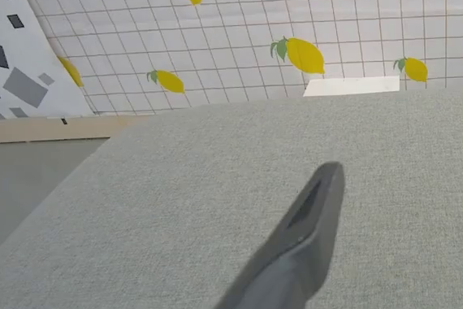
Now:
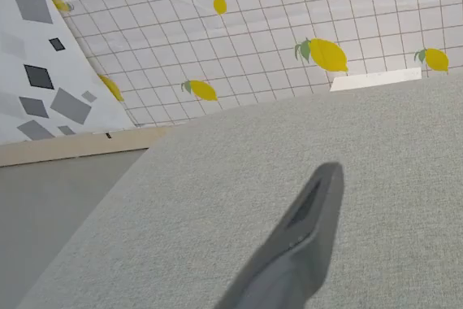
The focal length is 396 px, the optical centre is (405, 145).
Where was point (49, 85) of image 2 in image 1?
[4, 64]
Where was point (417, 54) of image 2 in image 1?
[396, 63]
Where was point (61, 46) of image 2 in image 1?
[20, 24]
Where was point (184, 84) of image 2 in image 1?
[150, 73]
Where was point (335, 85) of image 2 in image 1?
[311, 89]
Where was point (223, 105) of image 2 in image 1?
[190, 99]
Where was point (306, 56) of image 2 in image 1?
[282, 55]
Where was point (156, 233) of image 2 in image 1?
[101, 241]
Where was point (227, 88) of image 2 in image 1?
[195, 81]
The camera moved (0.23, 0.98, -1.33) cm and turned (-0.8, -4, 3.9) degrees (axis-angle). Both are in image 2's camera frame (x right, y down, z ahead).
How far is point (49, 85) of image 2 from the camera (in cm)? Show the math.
In image 1: (4, 64)
Lens distortion: too large to triangulate
Estimated depth ≈ 100.6 cm
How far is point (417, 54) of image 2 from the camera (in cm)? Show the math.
In image 1: (396, 63)
Lens distortion: small
Without the rotation = (396, 63) rotated by (0.8, 4, -3.9) degrees = (418, 57)
Parallax in y = 57 - 54 = 3 px, too small to triangulate
Estimated depth ≈ 94.9 cm
